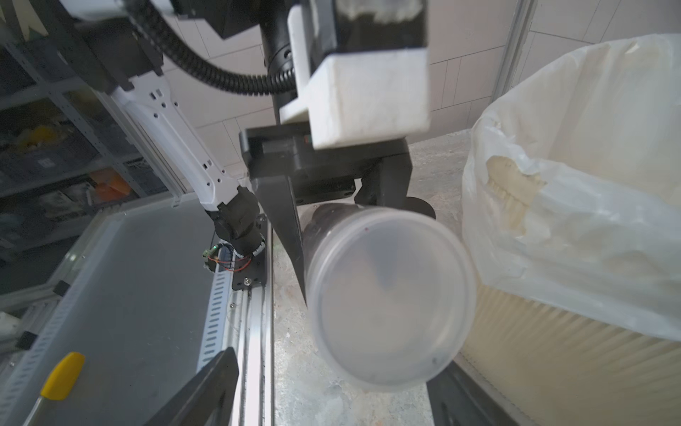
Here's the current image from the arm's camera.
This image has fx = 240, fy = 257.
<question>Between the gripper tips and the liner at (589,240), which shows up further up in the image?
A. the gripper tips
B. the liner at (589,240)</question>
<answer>B</answer>
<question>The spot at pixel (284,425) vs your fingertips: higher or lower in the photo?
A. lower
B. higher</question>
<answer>A</answer>
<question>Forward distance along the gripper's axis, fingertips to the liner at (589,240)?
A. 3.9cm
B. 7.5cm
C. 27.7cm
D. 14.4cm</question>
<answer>A</answer>
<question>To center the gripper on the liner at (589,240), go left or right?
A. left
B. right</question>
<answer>B</answer>
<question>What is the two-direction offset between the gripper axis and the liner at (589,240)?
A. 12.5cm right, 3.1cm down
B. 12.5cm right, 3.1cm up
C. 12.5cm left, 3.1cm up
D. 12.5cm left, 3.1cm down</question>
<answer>B</answer>
